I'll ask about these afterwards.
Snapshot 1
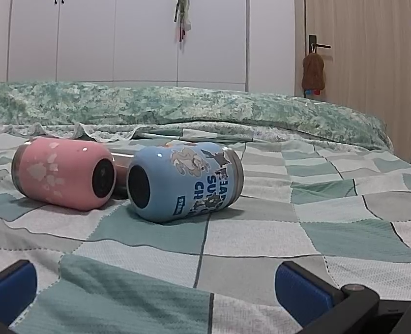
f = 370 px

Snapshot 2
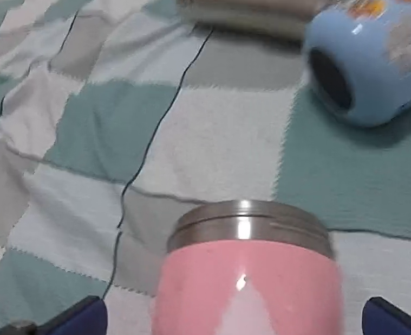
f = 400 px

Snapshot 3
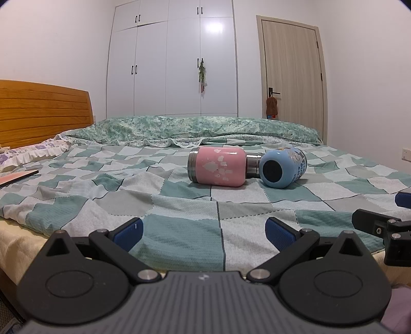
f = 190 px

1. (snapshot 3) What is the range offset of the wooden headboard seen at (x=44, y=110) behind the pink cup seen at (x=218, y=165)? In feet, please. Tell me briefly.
Just about 2.4ft.
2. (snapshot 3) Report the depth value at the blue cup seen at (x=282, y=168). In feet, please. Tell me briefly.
The depth is 1.2ft.
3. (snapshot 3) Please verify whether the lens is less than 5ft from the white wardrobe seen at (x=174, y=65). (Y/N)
N
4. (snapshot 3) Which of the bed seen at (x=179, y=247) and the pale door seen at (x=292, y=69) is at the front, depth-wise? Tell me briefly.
Going with the bed.
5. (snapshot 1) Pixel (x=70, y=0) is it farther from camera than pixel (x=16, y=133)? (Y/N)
Y
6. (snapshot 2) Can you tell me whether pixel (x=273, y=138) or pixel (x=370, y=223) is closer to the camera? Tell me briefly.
The nearer one is pixel (x=370, y=223).
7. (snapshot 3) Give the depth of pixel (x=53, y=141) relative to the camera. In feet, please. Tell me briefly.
Estimated at 3.0ft.
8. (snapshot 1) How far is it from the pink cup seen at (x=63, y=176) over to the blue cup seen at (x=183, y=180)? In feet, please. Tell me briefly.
0.4ft
